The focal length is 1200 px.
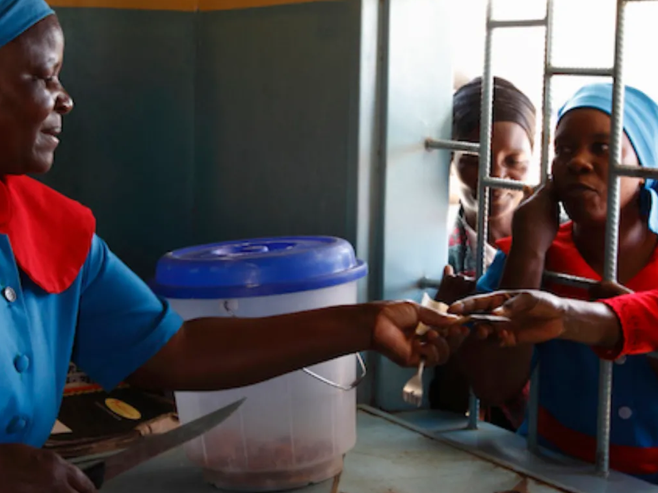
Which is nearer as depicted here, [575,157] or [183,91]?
[575,157]

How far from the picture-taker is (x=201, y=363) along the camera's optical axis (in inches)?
84.0

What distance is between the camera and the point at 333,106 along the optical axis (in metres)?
2.84

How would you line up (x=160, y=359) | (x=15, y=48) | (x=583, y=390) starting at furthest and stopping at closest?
(x=583, y=390) → (x=160, y=359) → (x=15, y=48)

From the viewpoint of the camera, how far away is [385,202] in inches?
110

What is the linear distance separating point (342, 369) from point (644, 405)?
642mm

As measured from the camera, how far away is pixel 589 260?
2568 millimetres

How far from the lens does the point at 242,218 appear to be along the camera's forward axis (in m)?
3.26

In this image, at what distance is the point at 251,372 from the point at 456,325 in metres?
0.39

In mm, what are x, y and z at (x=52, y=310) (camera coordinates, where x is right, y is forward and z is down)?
(-450, 1945, 104)

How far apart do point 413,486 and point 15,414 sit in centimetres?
86

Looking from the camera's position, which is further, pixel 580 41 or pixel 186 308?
pixel 580 41

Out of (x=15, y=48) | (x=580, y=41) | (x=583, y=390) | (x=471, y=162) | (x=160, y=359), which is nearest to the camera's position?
(x=15, y=48)

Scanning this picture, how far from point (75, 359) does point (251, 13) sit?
52.7 inches

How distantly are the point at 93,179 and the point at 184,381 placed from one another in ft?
4.18

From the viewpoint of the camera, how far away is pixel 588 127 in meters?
2.44

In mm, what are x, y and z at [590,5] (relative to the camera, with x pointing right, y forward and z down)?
(879, 4066, -812)

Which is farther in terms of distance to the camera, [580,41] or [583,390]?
[580,41]

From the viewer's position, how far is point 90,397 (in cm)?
291

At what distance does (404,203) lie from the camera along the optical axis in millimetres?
2831

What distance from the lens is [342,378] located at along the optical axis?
93.7 inches

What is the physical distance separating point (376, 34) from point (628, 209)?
69 cm

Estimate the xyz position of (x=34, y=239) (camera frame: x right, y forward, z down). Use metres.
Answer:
(-0.46, 1.88, -0.01)
